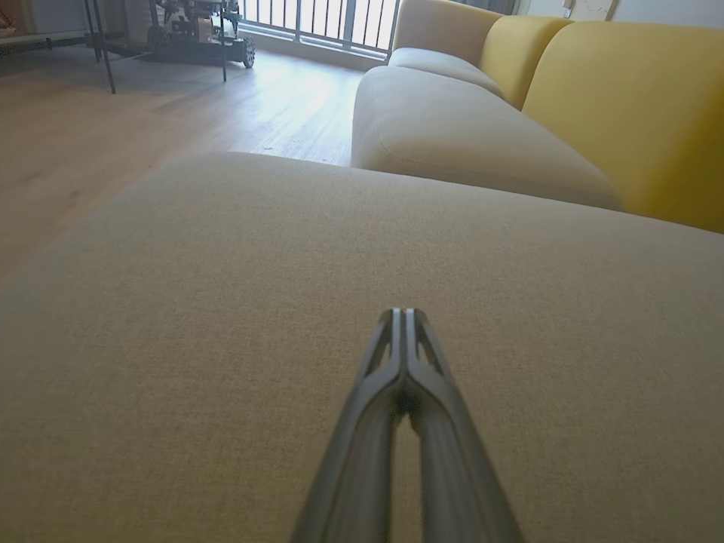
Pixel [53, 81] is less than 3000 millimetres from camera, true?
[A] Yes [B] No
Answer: A
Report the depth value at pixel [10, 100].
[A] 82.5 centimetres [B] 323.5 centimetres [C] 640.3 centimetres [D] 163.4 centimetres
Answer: D
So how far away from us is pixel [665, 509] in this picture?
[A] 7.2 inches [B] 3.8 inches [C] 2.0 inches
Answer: A
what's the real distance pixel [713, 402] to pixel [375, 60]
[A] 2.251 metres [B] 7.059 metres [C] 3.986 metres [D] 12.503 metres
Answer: C
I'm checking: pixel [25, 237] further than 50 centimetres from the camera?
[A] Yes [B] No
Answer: A
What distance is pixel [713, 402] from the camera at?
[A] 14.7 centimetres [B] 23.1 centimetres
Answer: B
